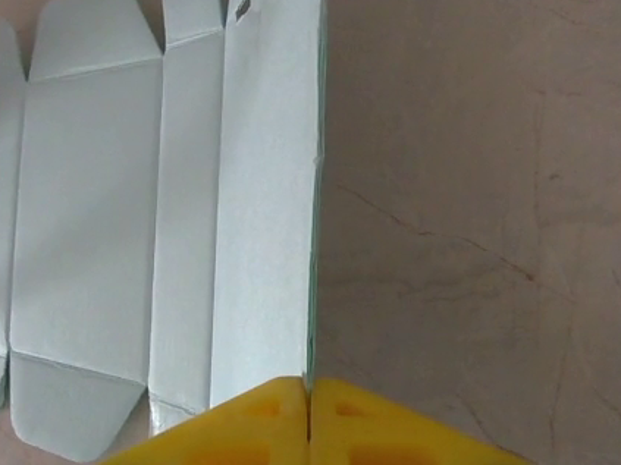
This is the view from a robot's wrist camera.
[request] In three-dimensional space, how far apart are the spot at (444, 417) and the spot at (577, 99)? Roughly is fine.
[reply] Measured point to point, the spot at (444, 417) and the spot at (577, 99) are 109 mm apart.
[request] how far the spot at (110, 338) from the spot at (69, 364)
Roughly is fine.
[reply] The distance separating the spot at (110, 338) and the spot at (69, 364) is roughly 31 mm.
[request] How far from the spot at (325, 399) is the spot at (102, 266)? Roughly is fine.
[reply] The Euclidean distance from the spot at (102, 266) to the spot at (325, 399) measures 208 mm.
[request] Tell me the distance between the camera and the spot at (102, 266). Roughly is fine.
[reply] In this image, the depth of the spot at (102, 266) is roughly 267 mm.
